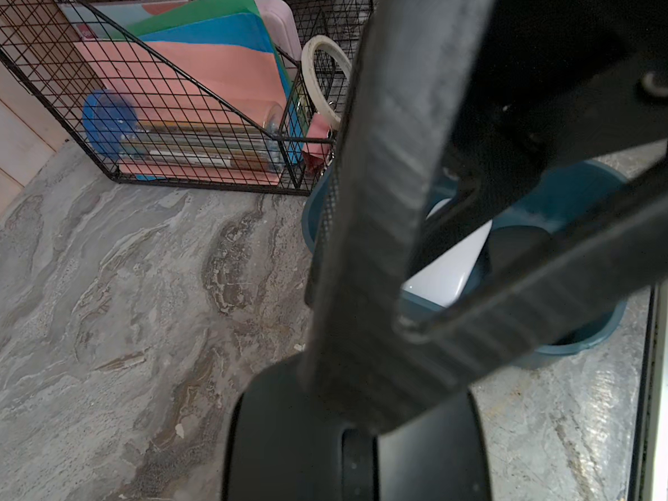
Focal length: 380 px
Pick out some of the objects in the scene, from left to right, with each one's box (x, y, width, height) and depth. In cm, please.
pink paper folder: [76, 41, 209, 85]; 38.8 cm
blue folder: [140, 12, 152, 83]; 34.8 cm

